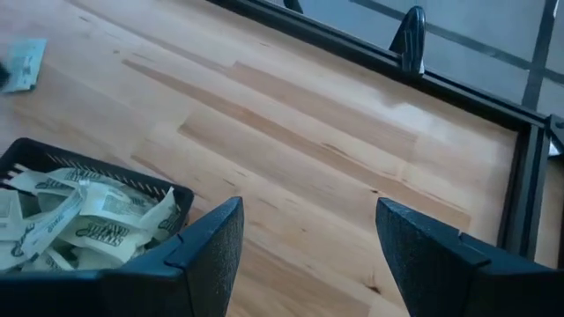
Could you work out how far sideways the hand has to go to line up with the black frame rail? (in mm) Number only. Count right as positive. +259
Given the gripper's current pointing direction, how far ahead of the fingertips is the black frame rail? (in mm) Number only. 201
